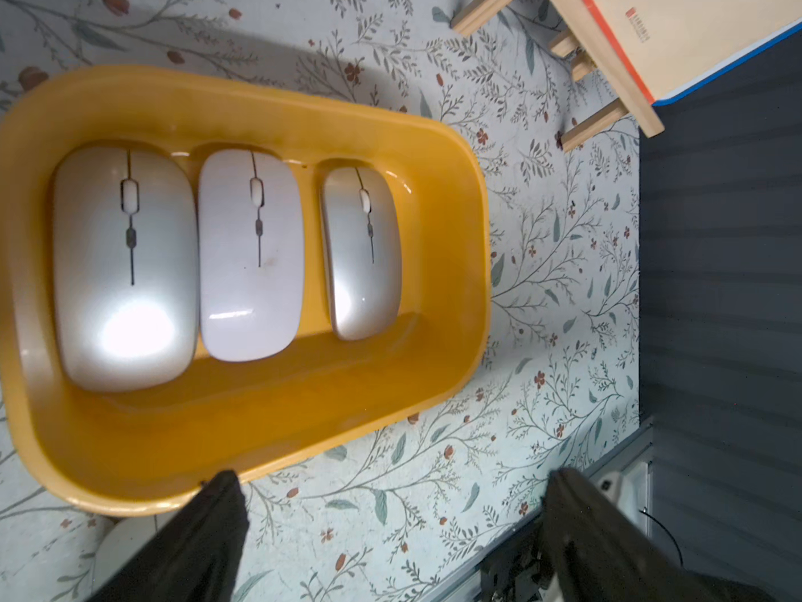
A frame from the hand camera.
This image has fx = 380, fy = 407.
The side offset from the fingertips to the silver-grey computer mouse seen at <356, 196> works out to 2.2 centimetres to the left.
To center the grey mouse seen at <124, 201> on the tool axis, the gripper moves 11.8 centimetres to the left and 3.7 centimetres up.
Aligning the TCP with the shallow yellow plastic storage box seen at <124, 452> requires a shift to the left.
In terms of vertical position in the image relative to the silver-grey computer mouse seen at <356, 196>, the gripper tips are further down.
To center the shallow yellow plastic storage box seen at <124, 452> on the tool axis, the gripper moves 11.2 centimetres to the left and 4.9 centimetres down.
